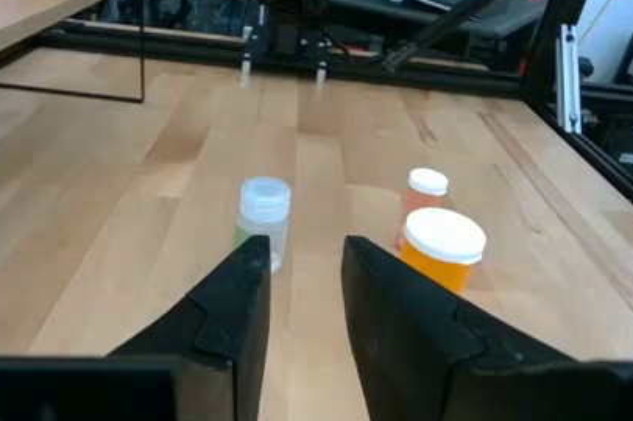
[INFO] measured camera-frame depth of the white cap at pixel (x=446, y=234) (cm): 28.3
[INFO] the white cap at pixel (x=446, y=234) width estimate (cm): 4.4
